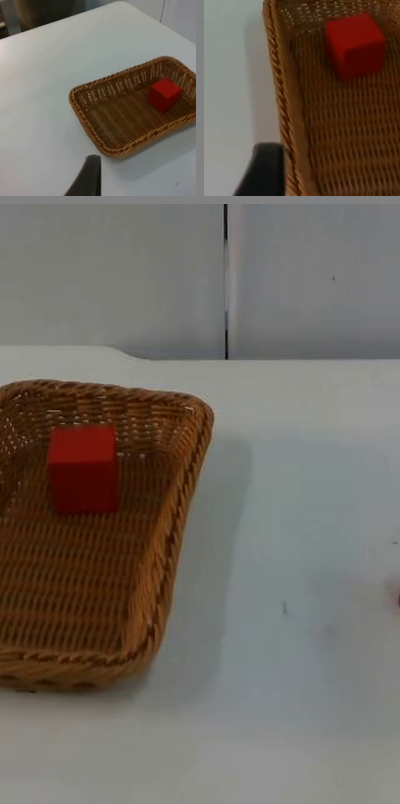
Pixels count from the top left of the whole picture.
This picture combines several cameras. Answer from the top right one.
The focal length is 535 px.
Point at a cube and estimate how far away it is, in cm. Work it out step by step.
Pixel: (356, 44)
Edges: (350, 16), (362, 75)
Size in pixels = √((362 − 350)² + (75 − 16)²) = 60 px
Physical size ≈ 6.6 cm
Distance = focal length × physical size / size in pixels = 535 × 6.6 / 60 = 58.9 cm
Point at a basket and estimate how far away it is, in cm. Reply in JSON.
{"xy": [276, 66], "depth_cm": 54.9}
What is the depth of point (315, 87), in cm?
59.2
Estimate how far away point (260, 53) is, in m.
0.653
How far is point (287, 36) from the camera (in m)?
0.639
